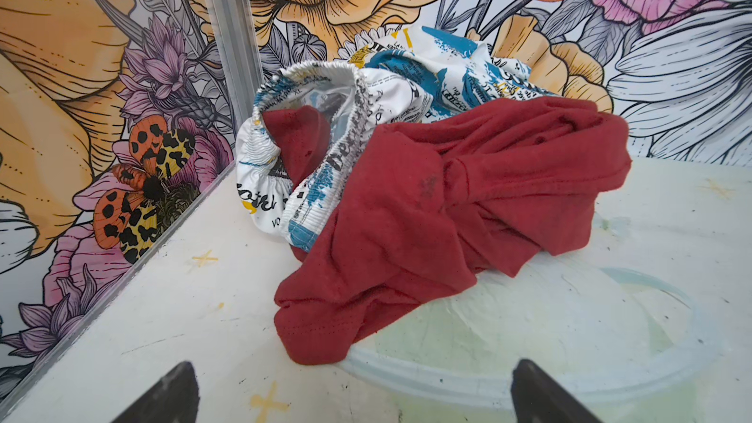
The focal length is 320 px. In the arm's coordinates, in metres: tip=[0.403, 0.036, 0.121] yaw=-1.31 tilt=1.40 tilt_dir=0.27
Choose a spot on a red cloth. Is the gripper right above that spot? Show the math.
Red cloth: at (473, 190)
Going straight down, the gripper lands: below the picture
Error right in the picture ≈ 0.068 m
Error up in the picture ≈ 0.103 m
Picture right, in the arm's axes = (cos(yaw), sin(yaw)) = (cos(-1.31), sin(-1.31)) = (0.258, -0.966)
Picture up, in the arm's axes = (-sin(yaw), cos(yaw)) = (0.966, 0.258)
Move = error right × picture right + error up × picture up = 0.068 × (0.258, -0.966) + 0.103 × (0.966, 0.258) = (0.117, -0.039) m
Target = tip + move = (0.403, 0.036) + (0.117, -0.039) = (0.520, -0.003) m
Length of the move = √(0.117² + (-0.039)²) = 0.123 m
Lined up (within 0.02 m)? 0.123 ≥ 0.02, so no
